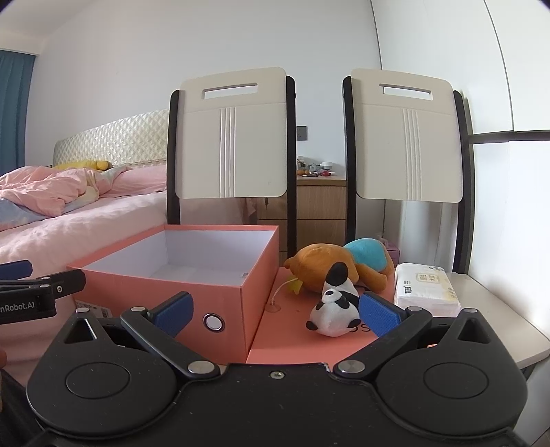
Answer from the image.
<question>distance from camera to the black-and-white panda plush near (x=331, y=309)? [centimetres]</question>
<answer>28.4</answer>
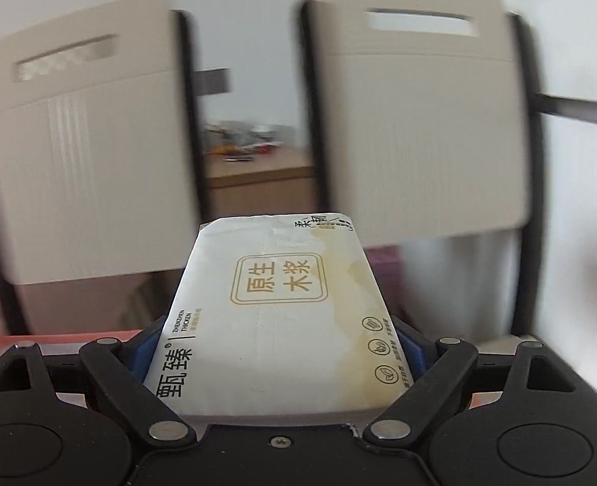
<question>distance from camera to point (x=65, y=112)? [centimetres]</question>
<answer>37.0</answer>
